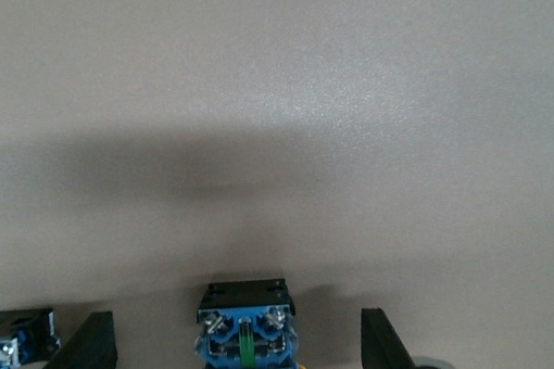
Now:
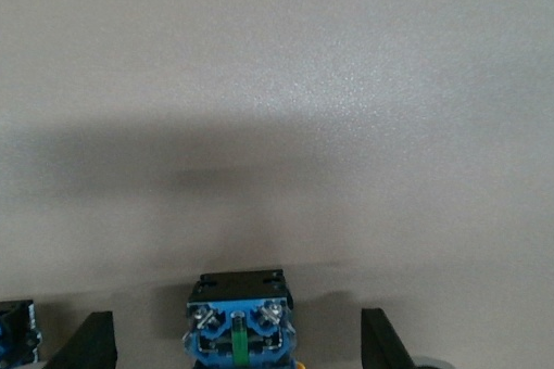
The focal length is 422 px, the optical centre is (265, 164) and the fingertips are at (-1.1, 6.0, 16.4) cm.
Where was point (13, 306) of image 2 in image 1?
[35, 314]
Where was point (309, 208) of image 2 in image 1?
[308, 221]
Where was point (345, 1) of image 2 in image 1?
[342, 32]
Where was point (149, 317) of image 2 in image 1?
[161, 323]
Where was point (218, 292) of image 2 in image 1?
[226, 300]
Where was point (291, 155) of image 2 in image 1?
[292, 173]
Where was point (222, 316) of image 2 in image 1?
[230, 322]
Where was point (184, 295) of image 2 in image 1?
[193, 302]
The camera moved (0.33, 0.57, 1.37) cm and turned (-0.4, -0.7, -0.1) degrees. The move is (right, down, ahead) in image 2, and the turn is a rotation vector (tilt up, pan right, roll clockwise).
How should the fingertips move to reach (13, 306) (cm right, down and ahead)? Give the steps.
Match in image 1: (35, 314)
Lens distortion: small
With the camera's turn undone = (35, 314) rotated by (0.4, 0.7, 0.1) degrees = (42, 309)
Parallax in x = 42 - 13 = 29 px
Pixels from centre = 42 - 265 = -223 px
Depth = (focal length × move right - pixels from centre × move ahead) / parallax = (422 × 0.33 - (-223) × 1.37) / 29 = (139.26 - (-305.51)) / 29 = 444.77 / 29 = 15.3 cm
Right of the camera ≈ -9.3 cm
Down from the camera ≈ 5.2 cm
From the fingertips = (right, down, depth) - fingertips = (-9.3, 5.2, 15.3) - (-1.1, 6.0, 16.4) = (-8.2, -0.8, -1.1) cm
Would the fingertips close on that exact spot? no
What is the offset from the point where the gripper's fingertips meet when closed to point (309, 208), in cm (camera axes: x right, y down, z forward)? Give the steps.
Match in image 1: (308, 221)
Lens distortion: small
With the camera's turn undone = (308, 221) rotated by (0.4, 0.7, 0.1) degrees = (313, 218)
Parallax in y = 218 - 208 = 10 px
Pixels from centre = 218 - 164 = 54 px
Depth = (focal length × move down - pixels from centre × move ahead) / parallax = (422 × 0.57 - 54 × 1.37) / 10 = (240.54 - 73.98) / 10 = 166.56 / 10 = 16.7 cm
Right of the camera = (x - centre x) × depth / focal length = (309 - 265) × 16.7 / 422 = 1.7 cm
Down from the camera = (y - centre y) × depth / focal length = (208 - 164) × 16.7 / 422 = 1.7 cm
From the fingertips = (right, down, depth) - fingertips = (1.7, 1.7, 16.7) - (-1.1, 6.0, 16.4) = (2.8, -4.3, 0.3) cm
Would the fingertips close on that exact spot? no
